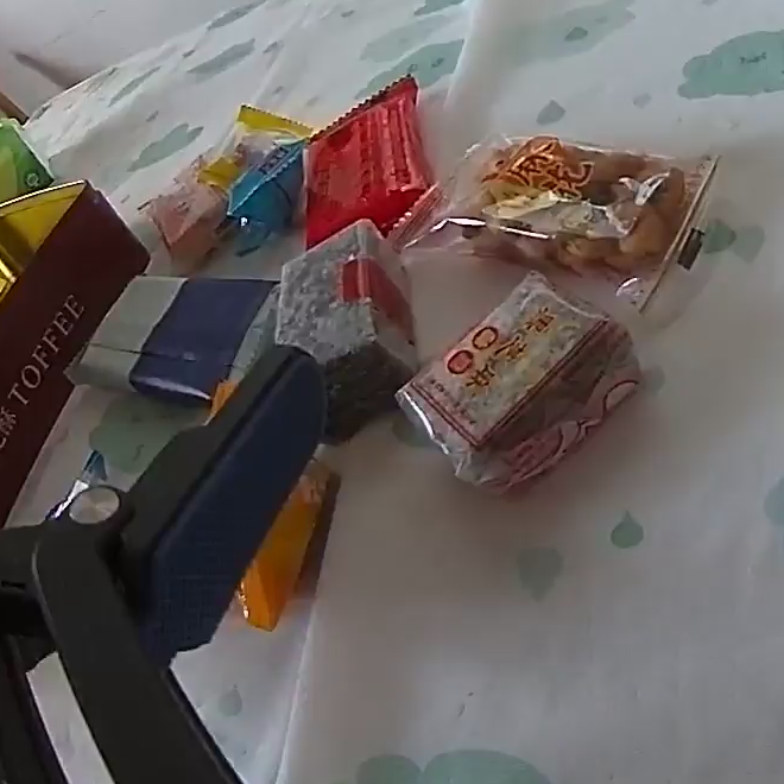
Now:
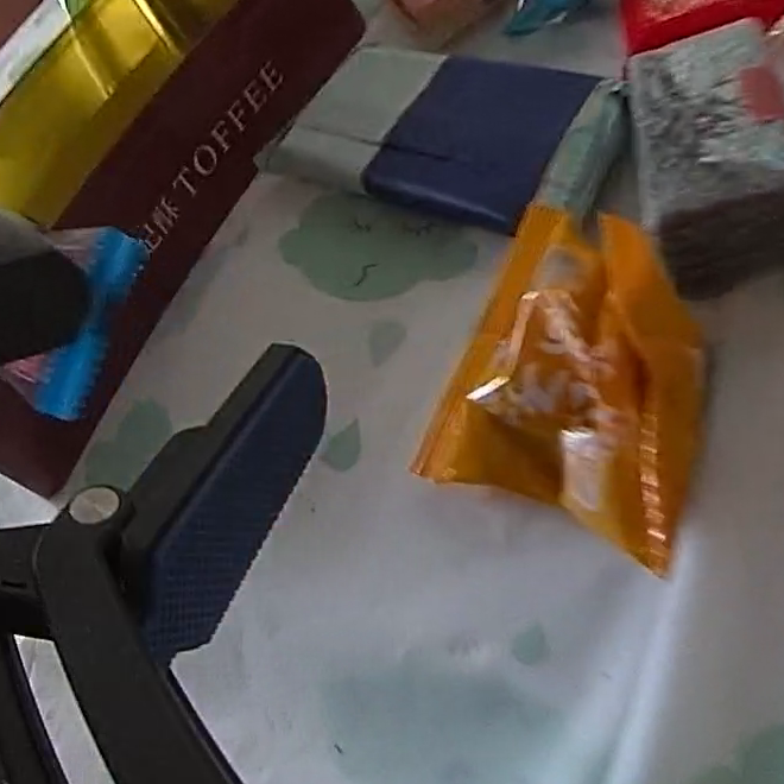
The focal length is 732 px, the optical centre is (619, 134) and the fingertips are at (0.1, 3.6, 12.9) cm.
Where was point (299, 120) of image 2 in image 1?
[92, 340]
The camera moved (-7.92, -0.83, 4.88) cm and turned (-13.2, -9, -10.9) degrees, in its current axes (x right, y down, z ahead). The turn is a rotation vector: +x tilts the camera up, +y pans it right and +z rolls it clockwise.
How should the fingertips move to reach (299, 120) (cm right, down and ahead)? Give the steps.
Match in image 1: (92, 340)
Lens distortion: too large to triangulate
Estimated depth ≈ 23.0 cm
Right of the camera ≈ -10.8 cm
Down from the camera ≈ -0.5 cm
Offset = (right, down, depth) − fingertips = (-10.8, -0.5, 23.0) − (0.1, 3.6, 12.9) = (-10.9, -4.1, 10.1) cm
Would the fingertips close on that exact spot? no
